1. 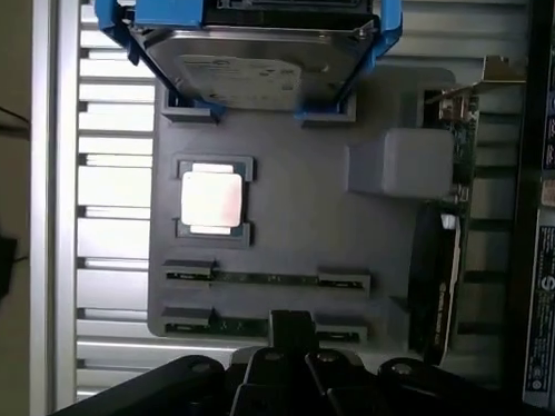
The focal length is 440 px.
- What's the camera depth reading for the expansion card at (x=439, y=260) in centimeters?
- 25.1 cm
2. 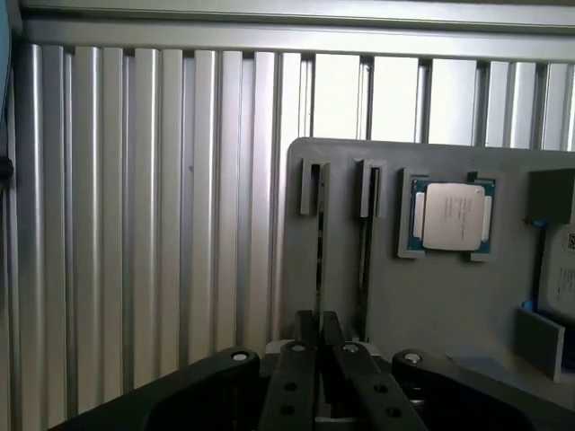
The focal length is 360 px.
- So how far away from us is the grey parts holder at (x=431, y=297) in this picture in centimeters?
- 23.7 cm
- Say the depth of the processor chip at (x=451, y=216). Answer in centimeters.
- 22.1 cm
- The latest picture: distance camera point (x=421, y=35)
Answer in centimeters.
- 23.6 cm
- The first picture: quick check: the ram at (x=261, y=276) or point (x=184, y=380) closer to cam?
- Point (x=184, y=380)
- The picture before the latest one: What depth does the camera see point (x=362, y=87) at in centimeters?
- 31.6 cm
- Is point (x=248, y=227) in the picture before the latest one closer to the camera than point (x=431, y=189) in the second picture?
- No
